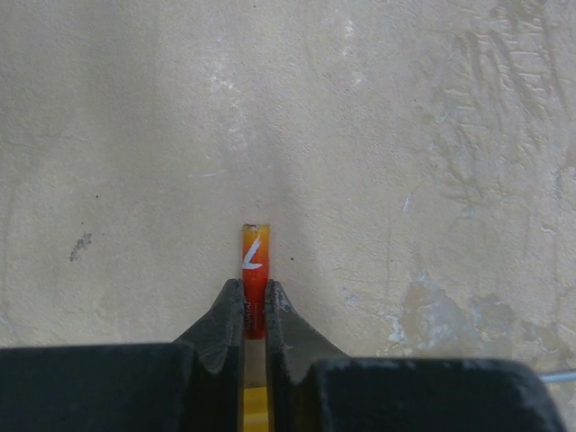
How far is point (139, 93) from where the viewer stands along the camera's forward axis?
0.494 ft

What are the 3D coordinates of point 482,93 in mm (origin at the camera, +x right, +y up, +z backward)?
(79, 50, -163)

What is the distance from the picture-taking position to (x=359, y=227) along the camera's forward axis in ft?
0.52

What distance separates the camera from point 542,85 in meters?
0.17

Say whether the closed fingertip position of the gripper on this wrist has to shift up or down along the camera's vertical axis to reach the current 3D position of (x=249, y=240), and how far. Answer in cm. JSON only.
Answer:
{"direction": "up", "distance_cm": 1.9}

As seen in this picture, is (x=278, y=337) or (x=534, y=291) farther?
(x=534, y=291)

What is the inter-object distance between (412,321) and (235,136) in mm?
102

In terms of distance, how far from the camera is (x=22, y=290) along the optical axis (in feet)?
0.47

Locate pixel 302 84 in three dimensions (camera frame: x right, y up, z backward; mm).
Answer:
(6, 52, -157)

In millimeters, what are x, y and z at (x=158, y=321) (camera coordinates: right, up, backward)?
(-51, -41, -149)

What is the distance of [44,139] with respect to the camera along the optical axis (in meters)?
0.15

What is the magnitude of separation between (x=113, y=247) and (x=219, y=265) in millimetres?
42

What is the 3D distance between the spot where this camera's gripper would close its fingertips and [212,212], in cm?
3.5

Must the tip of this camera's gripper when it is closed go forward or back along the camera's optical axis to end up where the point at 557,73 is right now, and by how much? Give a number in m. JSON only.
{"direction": "forward", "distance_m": 0.019}

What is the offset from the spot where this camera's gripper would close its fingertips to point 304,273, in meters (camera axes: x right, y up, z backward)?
(0.018, 0.006, -0.008)

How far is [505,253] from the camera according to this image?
16.3 centimetres

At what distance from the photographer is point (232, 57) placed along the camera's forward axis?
15.4 cm

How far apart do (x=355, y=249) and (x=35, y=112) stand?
0.14 m

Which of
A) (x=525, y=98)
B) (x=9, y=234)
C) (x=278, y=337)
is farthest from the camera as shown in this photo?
(x=525, y=98)

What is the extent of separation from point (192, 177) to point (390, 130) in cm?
8.1

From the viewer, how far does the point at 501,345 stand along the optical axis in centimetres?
16.2

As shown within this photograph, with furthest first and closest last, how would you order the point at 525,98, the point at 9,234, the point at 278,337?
the point at 525,98 → the point at 9,234 → the point at 278,337

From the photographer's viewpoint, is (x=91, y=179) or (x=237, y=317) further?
(x=91, y=179)

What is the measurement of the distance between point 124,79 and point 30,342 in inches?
4.32

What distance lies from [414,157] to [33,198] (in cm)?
15.2

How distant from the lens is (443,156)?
16.1cm
